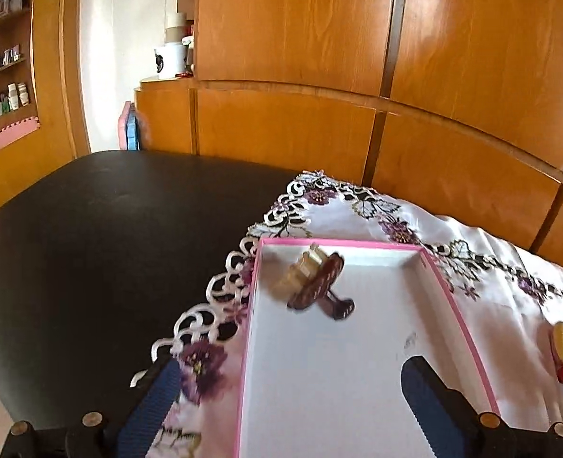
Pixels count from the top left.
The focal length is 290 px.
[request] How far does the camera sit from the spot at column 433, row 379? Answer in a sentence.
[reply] The depth is 7.9 centimeters.
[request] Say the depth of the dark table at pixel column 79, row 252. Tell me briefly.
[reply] Maybe 33.2 centimeters.
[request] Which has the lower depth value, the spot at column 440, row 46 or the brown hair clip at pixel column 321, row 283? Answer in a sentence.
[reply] The brown hair clip at pixel column 321, row 283 is nearer the lens.
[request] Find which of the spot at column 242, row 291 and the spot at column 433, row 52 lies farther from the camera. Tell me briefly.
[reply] Looks like the spot at column 433, row 52.
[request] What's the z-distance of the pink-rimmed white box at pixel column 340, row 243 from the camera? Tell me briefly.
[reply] Close to 31.1 centimeters.
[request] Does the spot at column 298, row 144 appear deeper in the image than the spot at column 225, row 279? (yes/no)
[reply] Yes.
